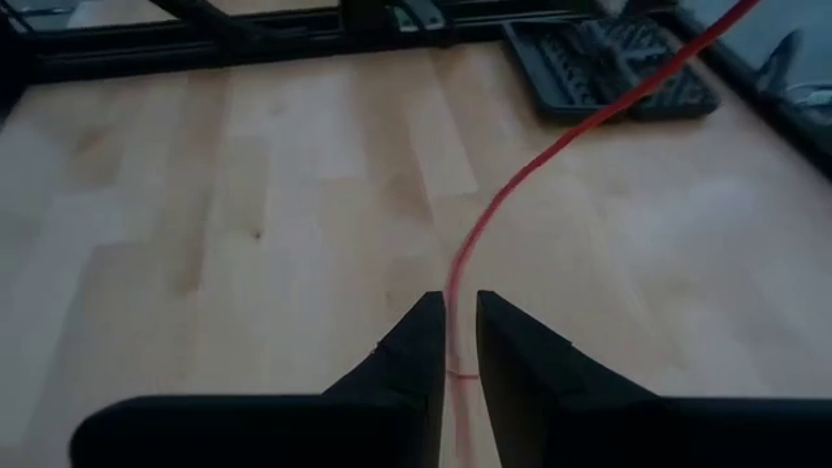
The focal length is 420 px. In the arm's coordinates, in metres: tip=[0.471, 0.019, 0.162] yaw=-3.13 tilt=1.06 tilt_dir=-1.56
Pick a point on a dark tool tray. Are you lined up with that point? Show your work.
Dark tool tray: pixel (611, 72)
Going straight down, the gripper lands at: (437, 456)
Offset right in the image ≈ 0.182 m
Offset up in the image ≈ 0.343 m
Image right, in the arm's axes = (cos(yaw), sin(yaw)) = (cos(-3.13), sin(-3.13)) = (-1.000, -0.012)
Image up, in the arm's axes = (-sin(yaw), cos(yaw)) = (0.012, -1.000)
Move = offset right × image right + offset up × image up = 0.182 × (-1.000, -0.012) + 0.343 × (0.012, -1.000) = (-0.178, -0.345) m
New position = tip + move = (0.471, 0.019) + (-0.178, -0.345) = (0.293, -0.326) m
Distance to move = √((-0.178)² + (-0.345)²) = 0.388 m
Lined up (within 0.02 m)? 0.388 ≥ 0.02, so no
